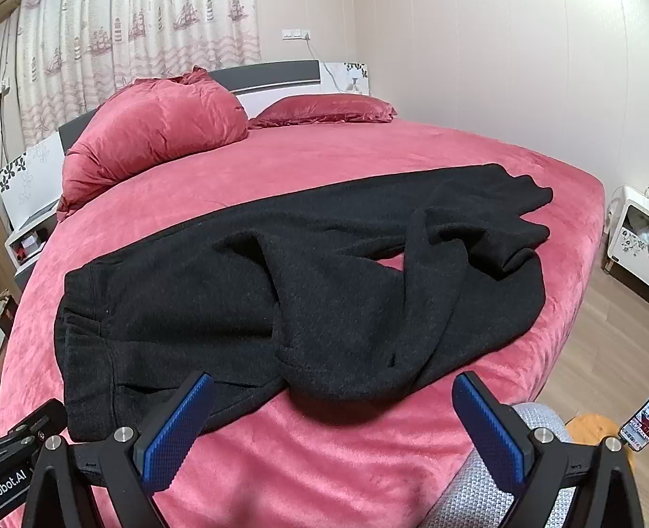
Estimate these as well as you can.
Q: how far away is pixel (126, 170) from the camera in this shot
I need it in inches. Round it. Leave out the unit.
A: 35
Q: How far does the camera sit from pixel (213, 130)? I need it in inches. Round it. Leave out the unit.
A: 41
Q: Pixel (352, 518) — depth? I need it in inches. Round it. Leave out the unit.
A: 5
Q: Does the gap between the lens and pixel (500, 147) exceed 20 inches? True or false?
A: true
Q: what depth is pixel (267, 504) at
I need it in inches. Round it. Leave out the unit.
A: 5
Q: Compute the depth of pixel (358, 193) in camera coordinates. I need it in inches. Round it. Leave out the unit.
A: 19
